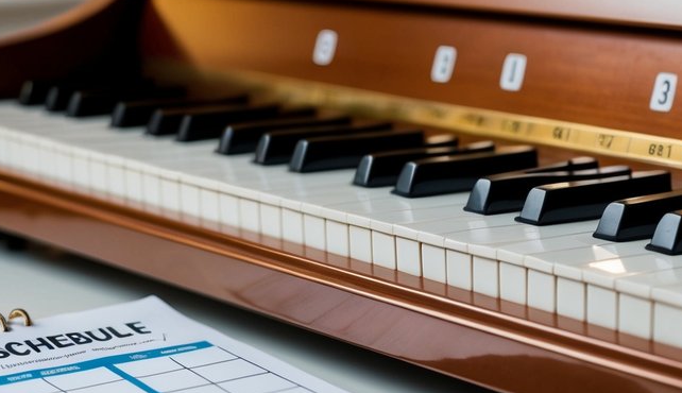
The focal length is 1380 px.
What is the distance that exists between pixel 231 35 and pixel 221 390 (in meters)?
0.85

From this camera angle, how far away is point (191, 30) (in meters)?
1.88

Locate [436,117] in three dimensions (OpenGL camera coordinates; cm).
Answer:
(10, 9, -151)

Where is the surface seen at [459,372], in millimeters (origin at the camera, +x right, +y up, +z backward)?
(88, -131, -1021)

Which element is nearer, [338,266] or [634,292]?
[634,292]

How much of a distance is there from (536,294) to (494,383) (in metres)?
0.07

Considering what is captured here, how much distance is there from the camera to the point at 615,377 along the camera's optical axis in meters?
0.90

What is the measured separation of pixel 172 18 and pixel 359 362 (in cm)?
85

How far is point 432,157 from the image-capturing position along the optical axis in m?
1.27

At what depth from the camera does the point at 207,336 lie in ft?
3.90

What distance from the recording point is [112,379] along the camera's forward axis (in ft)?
3.53

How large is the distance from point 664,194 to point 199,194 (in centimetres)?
45

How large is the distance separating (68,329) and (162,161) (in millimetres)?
257

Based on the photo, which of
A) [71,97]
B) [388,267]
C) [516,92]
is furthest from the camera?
[71,97]

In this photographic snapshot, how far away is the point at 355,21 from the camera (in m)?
1.65

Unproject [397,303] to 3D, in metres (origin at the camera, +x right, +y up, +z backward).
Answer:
(0.04, -0.08, -1.06)

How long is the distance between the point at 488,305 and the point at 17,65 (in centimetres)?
103

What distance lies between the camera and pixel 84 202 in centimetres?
143

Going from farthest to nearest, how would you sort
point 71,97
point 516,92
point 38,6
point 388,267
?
point 38,6 > point 71,97 > point 516,92 > point 388,267

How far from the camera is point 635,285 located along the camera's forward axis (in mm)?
909

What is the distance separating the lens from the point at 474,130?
4.82ft

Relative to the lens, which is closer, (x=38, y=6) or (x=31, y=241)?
(x=31, y=241)

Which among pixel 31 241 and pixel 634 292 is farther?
pixel 31 241
